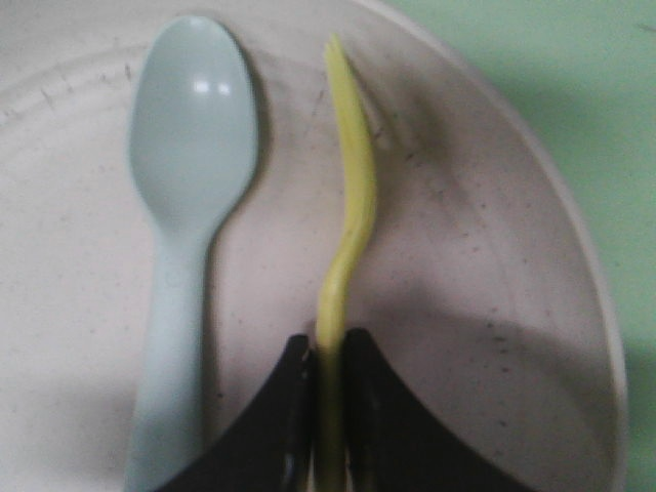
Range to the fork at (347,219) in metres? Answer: 0.127 metres
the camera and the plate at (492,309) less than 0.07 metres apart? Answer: No
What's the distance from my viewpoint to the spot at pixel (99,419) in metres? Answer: 0.125 metres
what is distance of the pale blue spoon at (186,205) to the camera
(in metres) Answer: 0.129 metres
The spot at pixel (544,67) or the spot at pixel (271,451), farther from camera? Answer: The spot at pixel (544,67)
